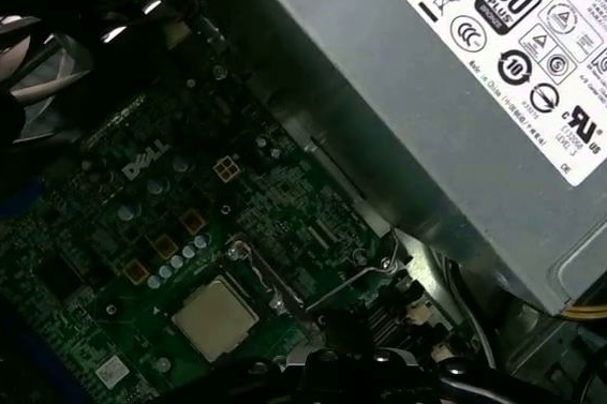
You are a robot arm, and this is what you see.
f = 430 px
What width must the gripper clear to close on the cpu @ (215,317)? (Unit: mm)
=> 33
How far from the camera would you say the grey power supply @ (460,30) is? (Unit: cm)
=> 8
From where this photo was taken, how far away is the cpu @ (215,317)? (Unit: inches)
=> 8
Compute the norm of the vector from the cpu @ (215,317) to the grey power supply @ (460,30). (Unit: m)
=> 0.18
